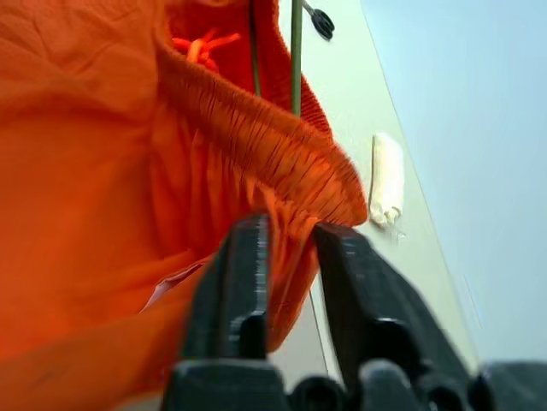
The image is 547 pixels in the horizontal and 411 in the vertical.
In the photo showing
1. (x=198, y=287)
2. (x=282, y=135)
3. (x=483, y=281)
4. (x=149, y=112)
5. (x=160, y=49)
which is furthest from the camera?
(x=483, y=281)

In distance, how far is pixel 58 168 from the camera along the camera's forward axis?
212 mm

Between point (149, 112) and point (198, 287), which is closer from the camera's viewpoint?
point (198, 287)

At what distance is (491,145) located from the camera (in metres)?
0.57

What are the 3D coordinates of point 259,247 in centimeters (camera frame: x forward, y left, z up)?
(7.7, 0.3, -1.0)

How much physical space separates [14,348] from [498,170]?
65.0cm

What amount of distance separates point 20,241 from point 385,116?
0.64 metres

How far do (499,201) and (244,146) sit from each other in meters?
0.58

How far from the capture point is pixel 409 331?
2.46 inches

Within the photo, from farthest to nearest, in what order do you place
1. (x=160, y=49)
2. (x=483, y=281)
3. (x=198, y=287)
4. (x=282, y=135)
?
(x=483, y=281)
(x=160, y=49)
(x=282, y=135)
(x=198, y=287)

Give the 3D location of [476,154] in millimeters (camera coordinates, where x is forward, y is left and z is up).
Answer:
(586, -355, 84)

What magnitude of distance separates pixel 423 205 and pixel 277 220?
608 mm

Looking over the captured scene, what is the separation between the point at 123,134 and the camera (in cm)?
24.1

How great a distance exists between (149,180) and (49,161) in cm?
6.0

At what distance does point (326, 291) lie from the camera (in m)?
0.09

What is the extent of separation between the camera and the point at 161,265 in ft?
0.69

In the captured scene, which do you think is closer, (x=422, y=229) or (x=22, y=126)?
(x=22, y=126)

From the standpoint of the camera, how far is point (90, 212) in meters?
0.21

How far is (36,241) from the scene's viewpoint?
192mm

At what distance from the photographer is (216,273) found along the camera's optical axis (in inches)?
2.80

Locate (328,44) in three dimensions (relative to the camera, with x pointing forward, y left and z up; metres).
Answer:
(0.623, -0.106, 0.290)

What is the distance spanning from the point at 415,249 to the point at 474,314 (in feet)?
0.51

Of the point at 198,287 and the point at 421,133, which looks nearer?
the point at 198,287
